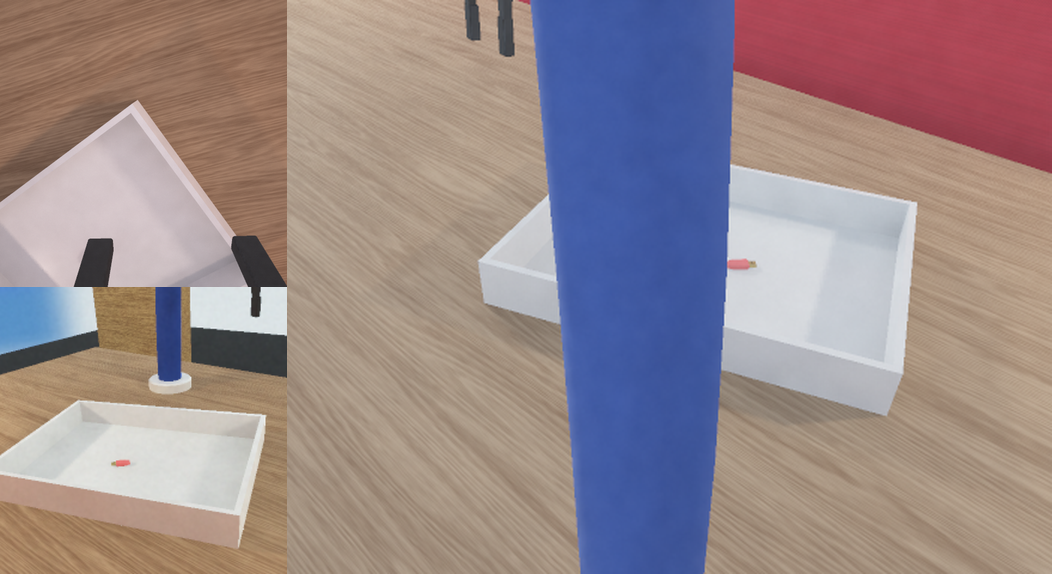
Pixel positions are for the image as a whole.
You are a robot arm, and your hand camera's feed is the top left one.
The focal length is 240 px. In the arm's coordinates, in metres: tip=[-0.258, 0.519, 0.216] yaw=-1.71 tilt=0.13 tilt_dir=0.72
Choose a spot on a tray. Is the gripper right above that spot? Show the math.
Tray: at (105, 205)
Spot straight below the gripper: (171, 137)
Gap right in the picture ~ -0.083 m
Gap up in the picture ~ -0.087 m
Picture right, in the arm's axes = (cos(yaw), sin(yaw)) = (cos(-1.71), sin(-1.71)) = (-0.139, -0.990)
Picture up, in the arm's axes = (-sin(yaw), cos(yaw)) = (0.990, -0.139)
Move = gap right * picture right + gap up * picture up = -0.083 * (-0.139, -0.990) + (-0.087) * (0.990, -0.139) = (-0.075, 0.094) m
New position = tip + move = (-0.258, 0.519) + (-0.075, 0.094) = (-0.333, 0.613) m
Distance to move = sqrt((-0.075)**2 + 0.094**2) = 0.120 m
Lined up (within 0.02 m)? 0.120 >= 0.02, so no
